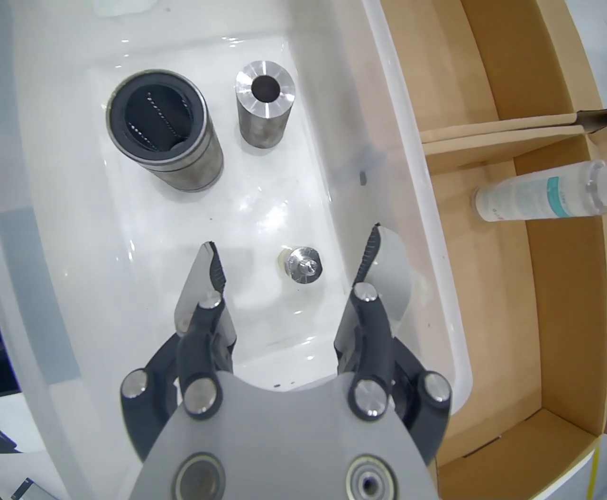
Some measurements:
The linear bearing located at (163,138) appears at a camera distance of 16 centimeters.
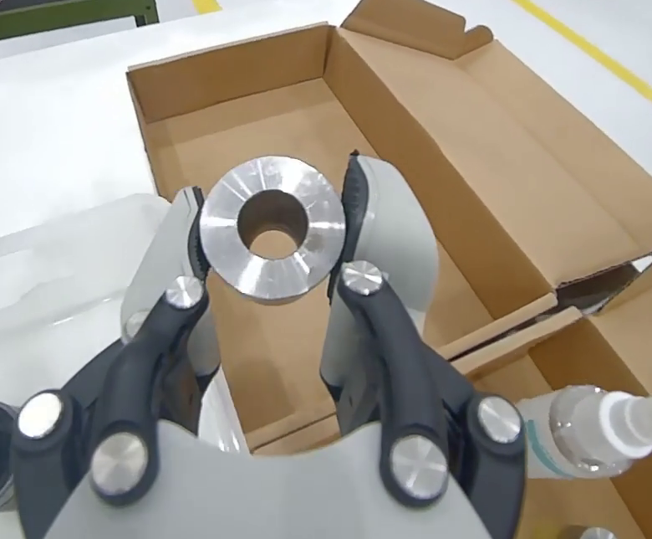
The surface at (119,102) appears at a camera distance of 39 centimeters.
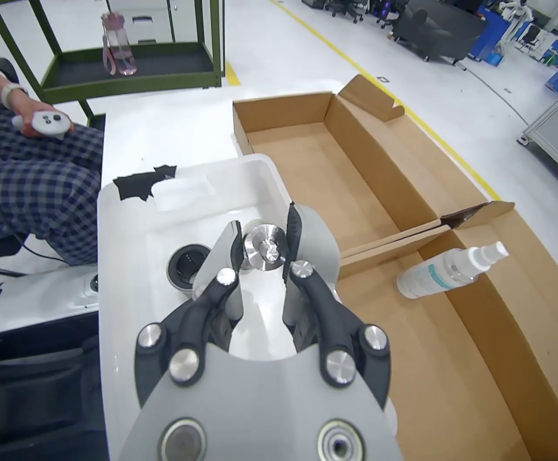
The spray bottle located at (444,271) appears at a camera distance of 21 centimeters.
